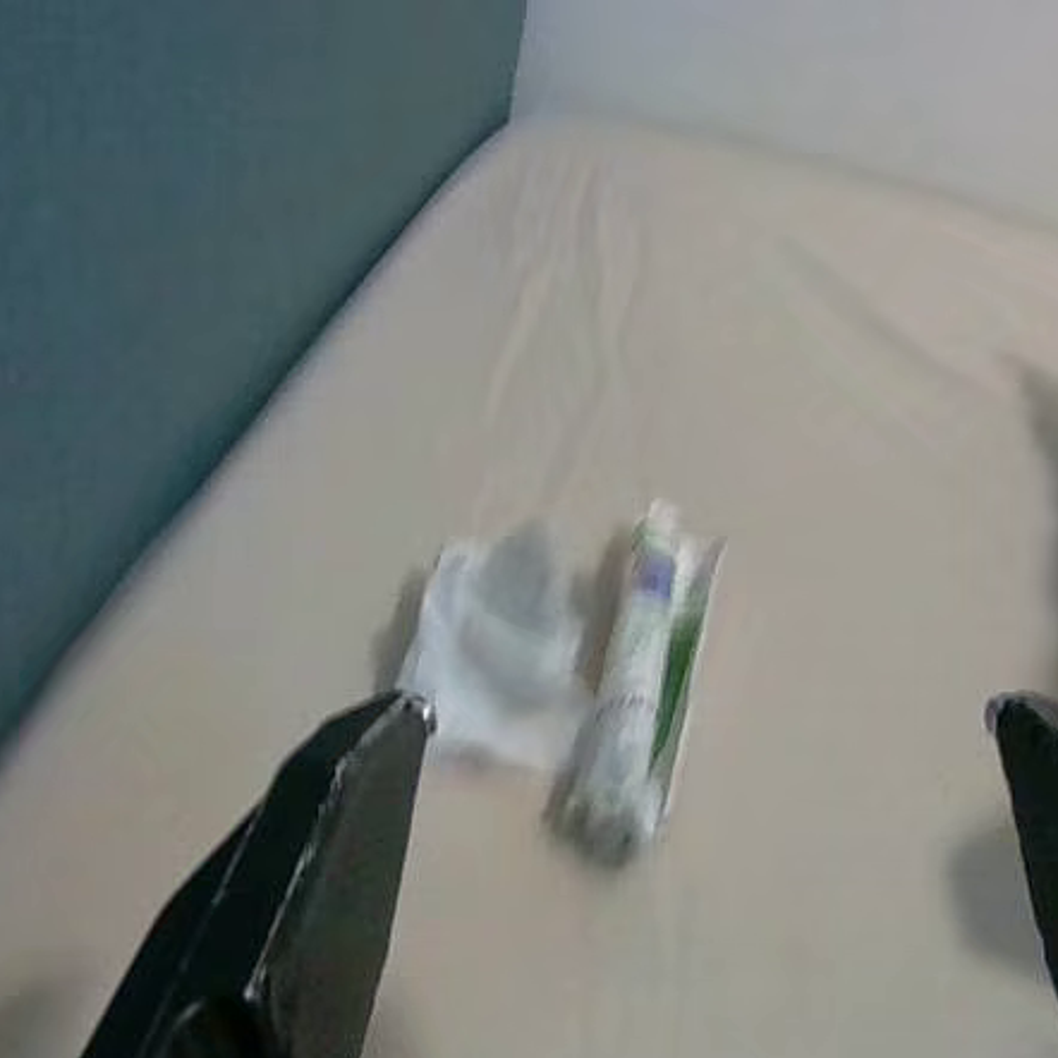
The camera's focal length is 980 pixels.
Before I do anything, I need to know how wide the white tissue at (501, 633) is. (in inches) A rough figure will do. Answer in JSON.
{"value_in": 2}

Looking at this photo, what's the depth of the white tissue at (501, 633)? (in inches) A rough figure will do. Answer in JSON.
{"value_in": 12}

